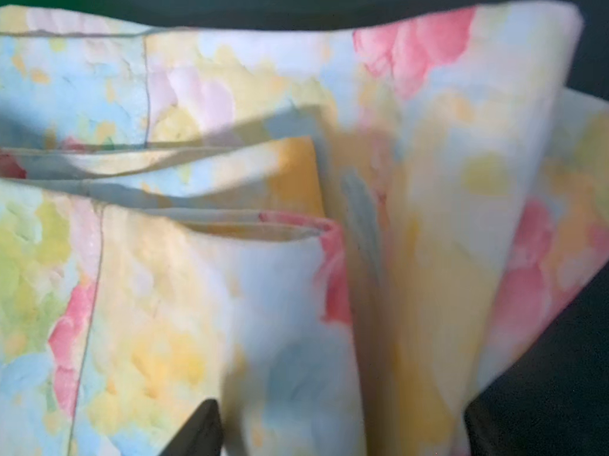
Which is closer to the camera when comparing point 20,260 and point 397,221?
point 397,221

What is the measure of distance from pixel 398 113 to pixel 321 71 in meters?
0.03

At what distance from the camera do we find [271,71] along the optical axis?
0.367 feet

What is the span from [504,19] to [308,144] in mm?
52

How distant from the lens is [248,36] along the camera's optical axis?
0.376ft

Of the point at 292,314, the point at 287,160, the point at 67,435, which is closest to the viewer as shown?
the point at 292,314

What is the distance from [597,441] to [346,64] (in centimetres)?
10.1

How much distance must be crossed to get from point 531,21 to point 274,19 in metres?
0.08

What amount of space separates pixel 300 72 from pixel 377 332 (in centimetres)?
6.7

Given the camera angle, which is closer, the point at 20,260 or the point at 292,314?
the point at 292,314

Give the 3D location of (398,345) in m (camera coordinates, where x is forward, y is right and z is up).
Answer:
(0.089, 0.021, -0.024)

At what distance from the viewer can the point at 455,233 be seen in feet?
0.27

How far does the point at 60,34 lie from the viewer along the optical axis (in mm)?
150

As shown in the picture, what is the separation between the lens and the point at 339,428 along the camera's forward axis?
0.271 feet

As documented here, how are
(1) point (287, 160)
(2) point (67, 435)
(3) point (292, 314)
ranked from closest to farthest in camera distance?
(3) point (292, 314)
(1) point (287, 160)
(2) point (67, 435)

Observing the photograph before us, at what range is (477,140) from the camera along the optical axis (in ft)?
0.26

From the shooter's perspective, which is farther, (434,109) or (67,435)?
(67,435)

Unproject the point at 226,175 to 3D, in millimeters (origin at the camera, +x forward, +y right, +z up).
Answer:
(106, -20, 13)

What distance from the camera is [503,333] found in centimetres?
8.6

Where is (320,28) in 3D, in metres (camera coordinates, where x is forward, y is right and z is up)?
(0.119, 0.005, 0.058)

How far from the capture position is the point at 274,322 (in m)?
0.08

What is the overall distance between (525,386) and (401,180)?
0.06 metres

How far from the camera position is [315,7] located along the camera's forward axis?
0.12 meters
